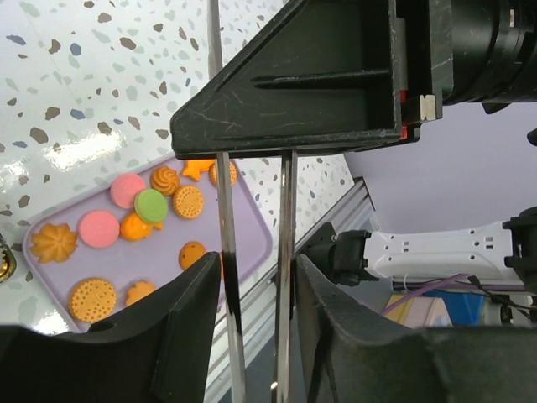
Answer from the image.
To keep the orange flower cookie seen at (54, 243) in view, which half of the photo should you cover, the right or left?
right
Which side should I shove the orange flower cookie from, left or right, so it slides out of the frame across the closer side edge?
right
If a printed copy of the photo were rotated by 180 degrees once, where would the tray seen at (127, 262) be, left or right?
right
